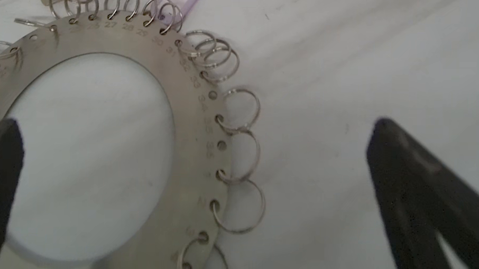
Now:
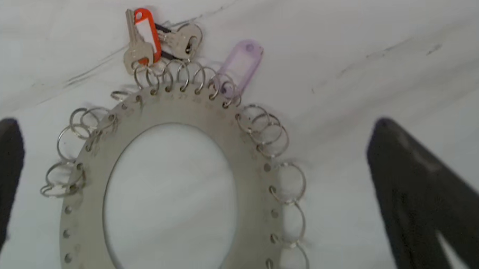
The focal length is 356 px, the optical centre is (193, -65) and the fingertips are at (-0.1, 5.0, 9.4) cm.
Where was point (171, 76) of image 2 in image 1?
[97, 4]
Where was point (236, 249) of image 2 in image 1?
[170, 191]
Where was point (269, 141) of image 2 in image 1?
[216, 65]
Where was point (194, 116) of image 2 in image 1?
[124, 45]
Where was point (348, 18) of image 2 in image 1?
out of view
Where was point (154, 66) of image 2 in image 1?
out of view
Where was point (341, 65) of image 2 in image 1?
out of view
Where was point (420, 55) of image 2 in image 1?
out of view
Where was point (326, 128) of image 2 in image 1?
[283, 52]
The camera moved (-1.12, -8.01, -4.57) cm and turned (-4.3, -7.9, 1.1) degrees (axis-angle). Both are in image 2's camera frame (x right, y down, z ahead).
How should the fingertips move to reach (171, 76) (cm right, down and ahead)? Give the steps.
Match in image 1: (97, 4)
Lens distortion: small
Without the rotation = (97, 4) rotated by (4.3, 7.9, -1.1) degrees = (150, -24)
Shift in y = -24 - 76 = -100 px
Pixels from centre = -24 - (-65) = 41 px
Depth = (focal length * move down - pixels from centre * move ahead) / shift = (356 * (-8.01) - 41 * (-4.57)) / (-100) = (-2851.56 - (-187.37)) / (-100) = -2664.19 / (-100) = 26.6 cm
Right of the camera ~ -1.7 cm
Down from the camera ~ 10.0 cm
From the fingertips = (right, down, depth) - fingertips = (-1.7, 10.0, 26.6) - (-0.1, 5.0, 9.4) = (-1.6, 5.0, 17.2) cm
Between the fingers? no
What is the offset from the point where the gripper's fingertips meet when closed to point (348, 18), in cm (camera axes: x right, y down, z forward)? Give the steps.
Match in image 1: out of view, so can't triangulate
Depth ~ 30.5 cm
Right of the camera ~ 13.4 cm
Down from the camera ~ 6.7 cm
From the fingertips = (right, down, depth) - fingertips = (13.4, 6.7, 30.5) - (-0.1, 5.0, 9.4) = (13.5, 1.7, 21.1) cm
Between the fingers? no
